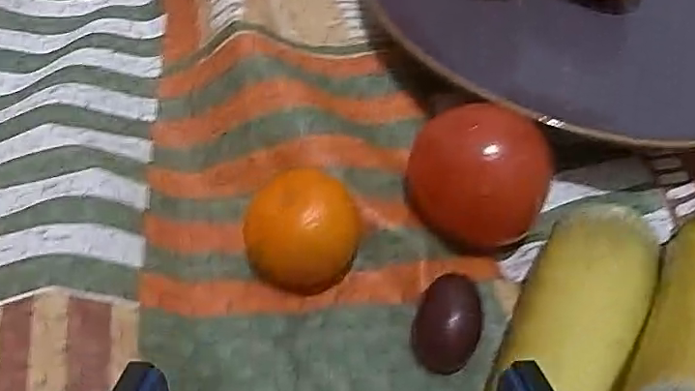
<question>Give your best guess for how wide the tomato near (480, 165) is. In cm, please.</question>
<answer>4.4 cm</answer>
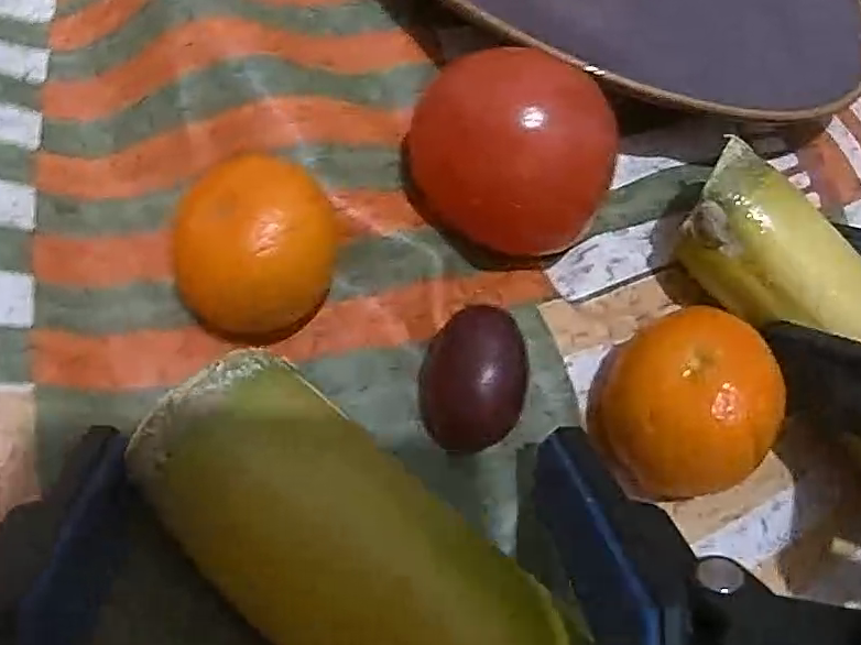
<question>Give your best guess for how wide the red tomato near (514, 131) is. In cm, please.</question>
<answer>4.3 cm</answer>
